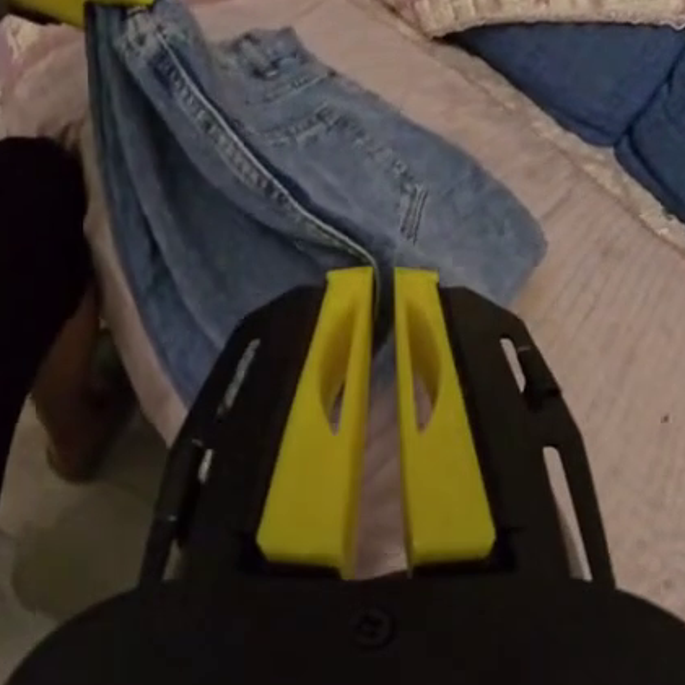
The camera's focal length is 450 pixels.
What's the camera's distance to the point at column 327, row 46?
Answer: 23.9 in
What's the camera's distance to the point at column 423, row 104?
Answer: 22.9 in
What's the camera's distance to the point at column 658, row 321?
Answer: 18.9 in
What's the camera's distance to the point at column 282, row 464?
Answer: 2.9 in
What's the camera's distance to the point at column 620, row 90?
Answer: 22.8 in
